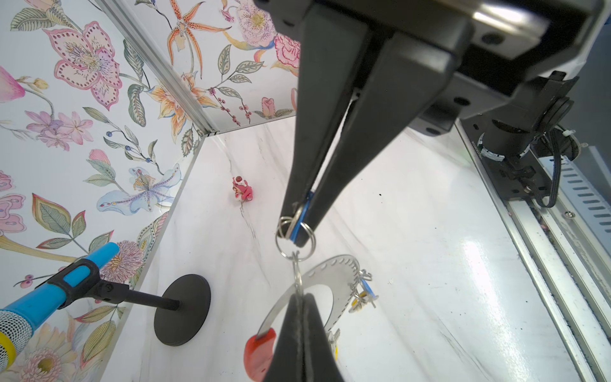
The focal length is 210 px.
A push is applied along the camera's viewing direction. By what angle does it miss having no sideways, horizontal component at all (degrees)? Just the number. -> 38
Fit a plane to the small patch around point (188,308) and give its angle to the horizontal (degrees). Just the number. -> 8
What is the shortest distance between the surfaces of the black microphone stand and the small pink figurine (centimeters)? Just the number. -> 17
